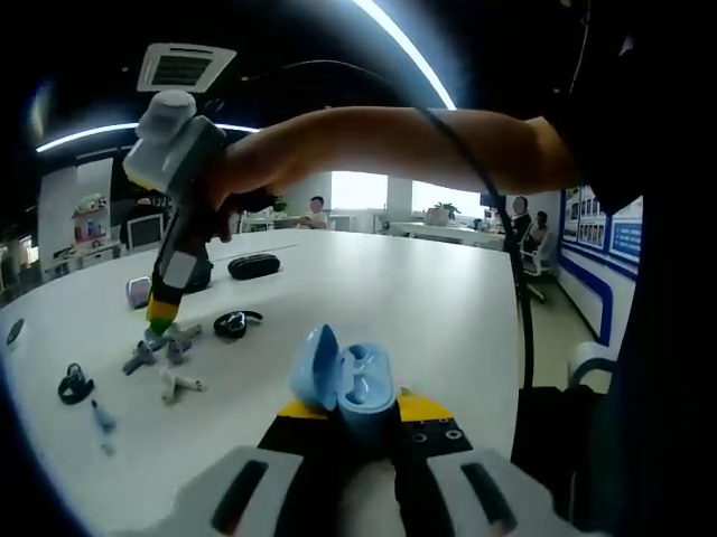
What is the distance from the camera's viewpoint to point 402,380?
14.2cm

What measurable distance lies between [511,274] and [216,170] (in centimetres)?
51.3

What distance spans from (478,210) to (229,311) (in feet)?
15.017

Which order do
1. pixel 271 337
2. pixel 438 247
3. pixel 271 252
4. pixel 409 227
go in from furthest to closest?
pixel 409 227 → pixel 438 247 → pixel 271 252 → pixel 271 337

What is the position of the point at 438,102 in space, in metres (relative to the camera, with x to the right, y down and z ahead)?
(1.188, -2.858, 2.816)

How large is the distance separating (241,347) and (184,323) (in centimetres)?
8.9

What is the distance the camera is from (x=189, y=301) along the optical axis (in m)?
0.241

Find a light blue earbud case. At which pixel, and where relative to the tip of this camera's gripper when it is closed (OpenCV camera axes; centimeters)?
(345, 384), offset (-0.5, -0.8, -3.3)

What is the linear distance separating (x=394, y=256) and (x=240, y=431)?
1.584ft

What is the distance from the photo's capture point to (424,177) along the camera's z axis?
7.20 inches

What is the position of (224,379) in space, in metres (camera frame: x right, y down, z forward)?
(-0.092, 0.065, 0.127)

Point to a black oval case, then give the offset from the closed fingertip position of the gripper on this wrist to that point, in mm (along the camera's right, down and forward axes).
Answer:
(254, 266), offset (-171, -75, 225)

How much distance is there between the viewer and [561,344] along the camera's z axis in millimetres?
1324

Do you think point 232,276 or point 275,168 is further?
point 232,276

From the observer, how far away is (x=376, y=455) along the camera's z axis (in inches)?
3.37

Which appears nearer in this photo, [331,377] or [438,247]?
[331,377]

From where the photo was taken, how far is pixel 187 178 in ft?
0.381

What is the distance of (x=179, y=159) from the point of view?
0.347 ft

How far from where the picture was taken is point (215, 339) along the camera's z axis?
0.560 ft
